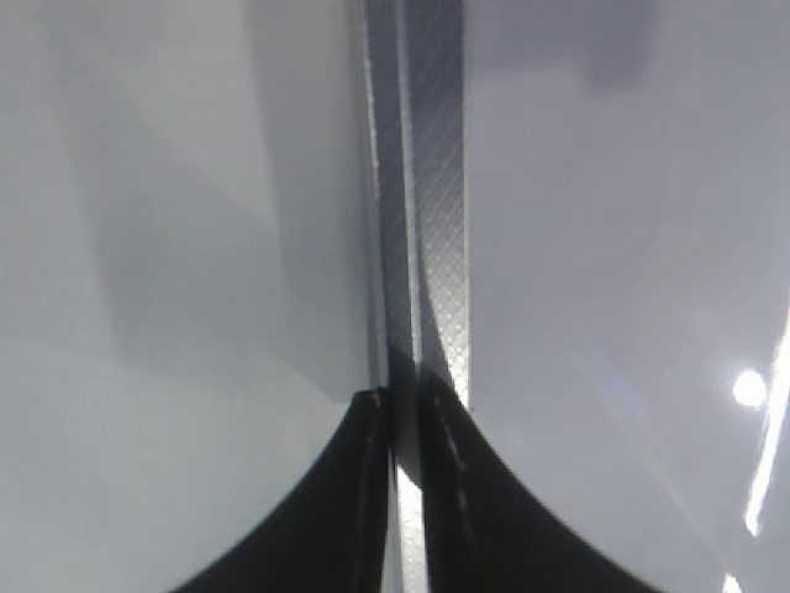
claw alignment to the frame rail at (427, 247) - Right: 0.1 inches; up: 1.5 inches
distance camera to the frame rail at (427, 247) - 4.2 inches
